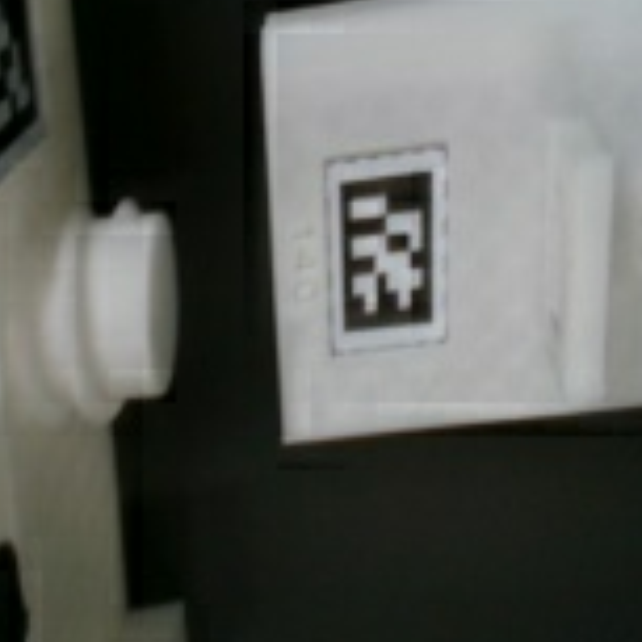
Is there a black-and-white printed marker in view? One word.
Yes

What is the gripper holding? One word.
Nothing

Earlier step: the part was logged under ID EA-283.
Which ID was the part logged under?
EA-283

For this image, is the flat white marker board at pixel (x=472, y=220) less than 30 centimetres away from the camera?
yes

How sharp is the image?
Blurry and low resolution

